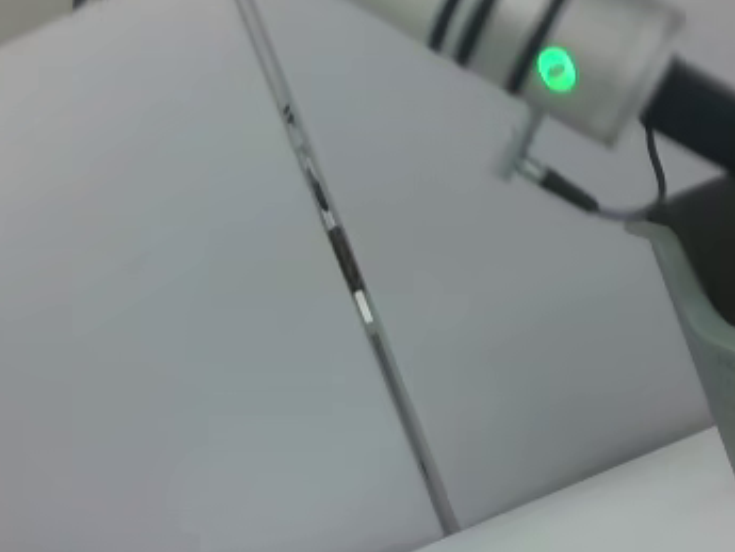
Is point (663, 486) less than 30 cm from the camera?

Nope

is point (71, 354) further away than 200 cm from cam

Nope

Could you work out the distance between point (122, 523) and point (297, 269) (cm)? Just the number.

20.0

